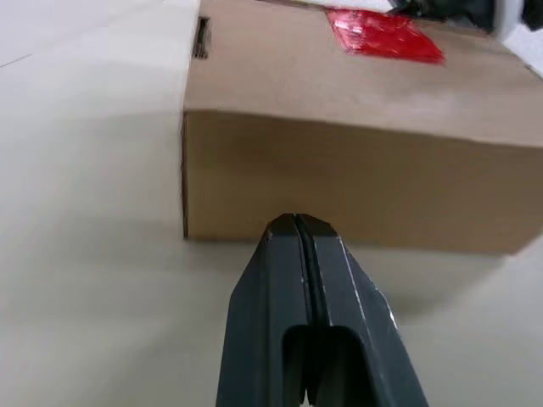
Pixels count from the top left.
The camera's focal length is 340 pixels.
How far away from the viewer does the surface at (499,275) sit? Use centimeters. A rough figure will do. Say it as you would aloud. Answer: Thirteen centimetres.
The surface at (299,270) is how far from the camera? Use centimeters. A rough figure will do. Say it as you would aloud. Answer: Seven centimetres.
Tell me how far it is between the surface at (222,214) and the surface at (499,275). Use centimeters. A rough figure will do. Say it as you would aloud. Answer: Eleven centimetres.
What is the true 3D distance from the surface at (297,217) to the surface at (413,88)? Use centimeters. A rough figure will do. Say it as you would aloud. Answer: Six centimetres.
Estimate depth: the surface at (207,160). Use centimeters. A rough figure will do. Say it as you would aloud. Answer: Nine centimetres.
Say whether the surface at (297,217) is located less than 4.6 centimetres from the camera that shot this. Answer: Nope.
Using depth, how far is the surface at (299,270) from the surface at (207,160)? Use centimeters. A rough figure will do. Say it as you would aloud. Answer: Four centimetres.
